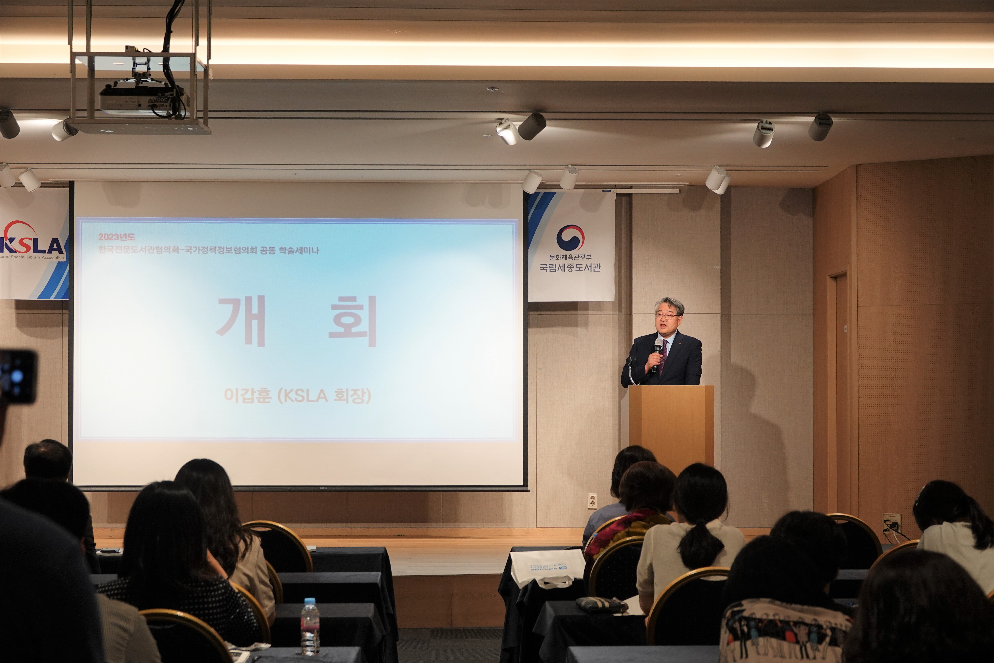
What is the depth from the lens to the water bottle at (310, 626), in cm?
597.5
